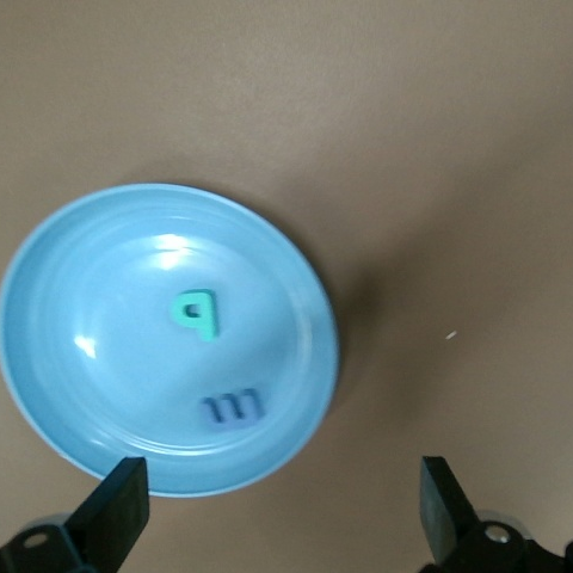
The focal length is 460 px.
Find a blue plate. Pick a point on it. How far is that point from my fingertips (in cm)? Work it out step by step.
Where the fingertips would meet: pixel (286, 466), depth ≈ 16.4 cm
Blue plate: pixel (166, 322), depth ≈ 28.6 cm
Forward = object depth - fingertip depth = 28.6 - 16.4 = 12.2 cm
Right of the fingertips ≈ -8.2 cm
Down from the fingertips ≈ -4.3 cm
Distance = √(forward² + right² + down²) = √(12.2² + (-8.2)² + (-4.3)²) = 15.3 cm
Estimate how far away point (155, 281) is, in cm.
28.0
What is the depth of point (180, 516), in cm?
32.8
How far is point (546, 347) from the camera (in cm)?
29.8
